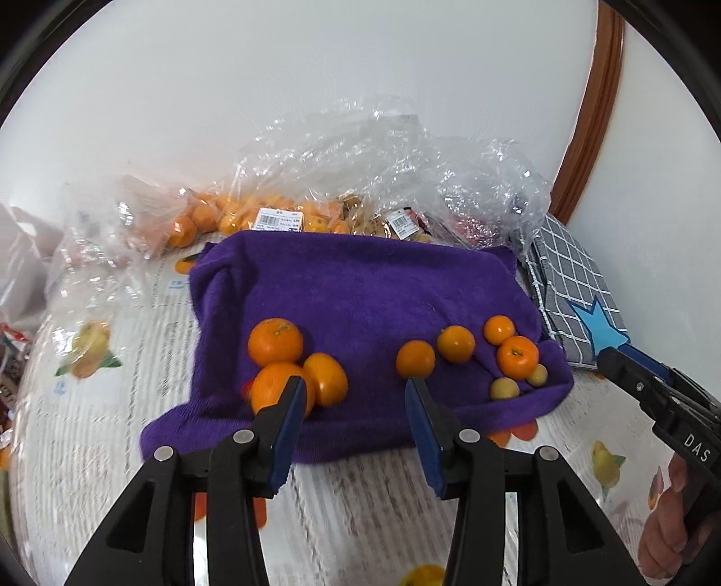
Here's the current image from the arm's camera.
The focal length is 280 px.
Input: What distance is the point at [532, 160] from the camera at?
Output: 45.1 centimetres
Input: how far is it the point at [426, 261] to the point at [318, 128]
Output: 22.4 centimetres
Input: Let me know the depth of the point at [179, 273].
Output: 25.6 centimetres
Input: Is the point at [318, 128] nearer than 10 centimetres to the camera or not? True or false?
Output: false
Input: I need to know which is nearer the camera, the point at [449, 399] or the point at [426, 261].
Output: the point at [449, 399]
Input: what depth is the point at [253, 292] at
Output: 25.4 centimetres
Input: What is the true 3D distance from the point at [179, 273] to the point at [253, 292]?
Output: 9.7 centimetres
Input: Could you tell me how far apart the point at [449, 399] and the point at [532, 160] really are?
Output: 56.5 centimetres
